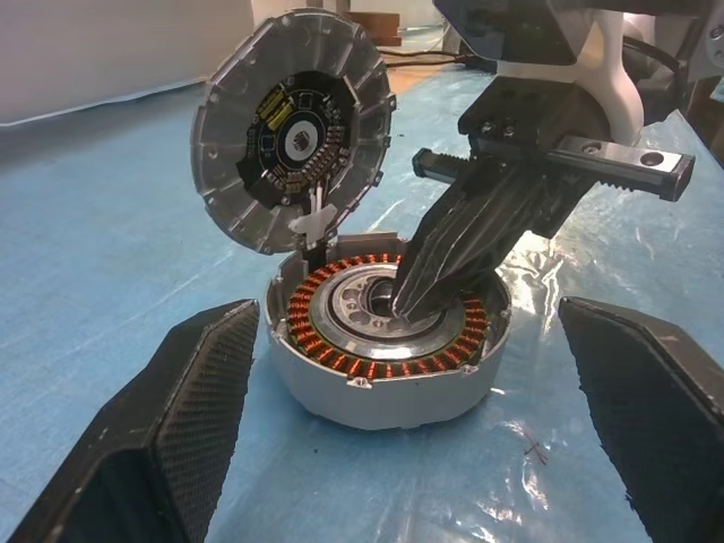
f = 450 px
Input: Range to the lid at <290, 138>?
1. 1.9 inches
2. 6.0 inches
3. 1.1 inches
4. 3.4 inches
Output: 2
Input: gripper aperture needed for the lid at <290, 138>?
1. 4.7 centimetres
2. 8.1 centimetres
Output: 2
